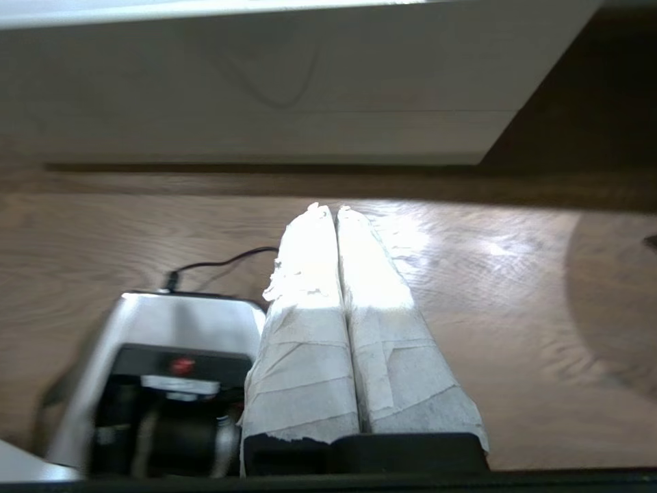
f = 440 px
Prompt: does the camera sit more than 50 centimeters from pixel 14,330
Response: yes

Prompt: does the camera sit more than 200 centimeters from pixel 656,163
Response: no

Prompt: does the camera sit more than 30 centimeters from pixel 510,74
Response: yes

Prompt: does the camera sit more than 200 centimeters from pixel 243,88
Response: no

